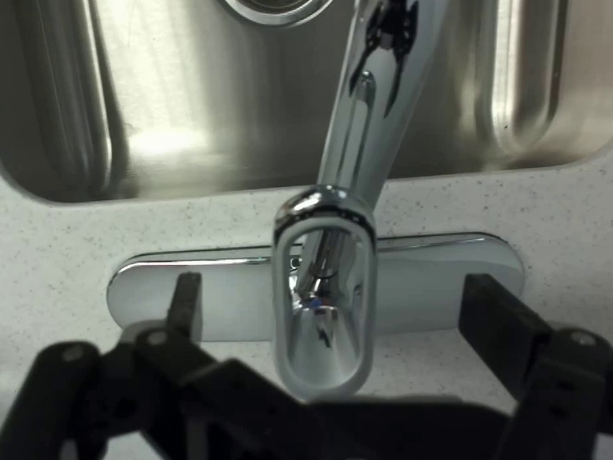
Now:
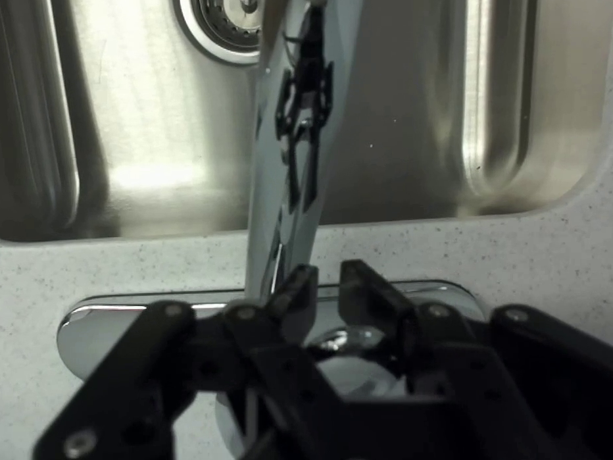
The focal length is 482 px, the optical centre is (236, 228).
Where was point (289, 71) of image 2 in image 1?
[384, 12]
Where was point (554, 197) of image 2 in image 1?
[592, 149]
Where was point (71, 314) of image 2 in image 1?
[120, 272]
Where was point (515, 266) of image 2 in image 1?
[553, 218]
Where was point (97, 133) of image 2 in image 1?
[127, 98]
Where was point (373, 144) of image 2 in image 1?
hidden
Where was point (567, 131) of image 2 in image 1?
[603, 86]
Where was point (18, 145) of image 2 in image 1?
[51, 110]
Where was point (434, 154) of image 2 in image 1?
[462, 114]
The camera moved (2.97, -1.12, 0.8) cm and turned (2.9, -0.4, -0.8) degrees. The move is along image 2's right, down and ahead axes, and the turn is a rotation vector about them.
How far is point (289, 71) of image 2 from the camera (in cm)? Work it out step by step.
In image 1: (384, 12)
Lens distortion: small
With the camera's turn undone = (384, 12) rotated by (-2.9, 0.4, 0.8) degrees = (387, 42)
Disparity in x = 387 - 289 = 98 px
Pixels from centre = 387 - 236 = 151 px
Depth = (focal length * move right - pixels from centre * move ahead) / disparity = (482 * 2.97 - 151 * 0.8) / 98 = (1431.54 - 120.8) / 98 = 1310.74 / 98 = 13.4 cm
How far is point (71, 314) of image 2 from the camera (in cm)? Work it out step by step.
In image 1: (120, 272)
Lens distortion: small
With the camera's turn undone = (120, 272) rotated by (-2.9, 0.4, 0.8) degrees = (122, 295)
Disparity in x = 122 - 71 = 51 px
Pixels from centre = 122 - 236 = -114 px
Depth = (focal length * move right - pixels from centre * move ahead) / disparity = (482 * 2.97 - (-114) * 0.8) / 51 = (1431.54 - (-91.2)) / 51 = 1522.74 / 51 = 29.9 cm
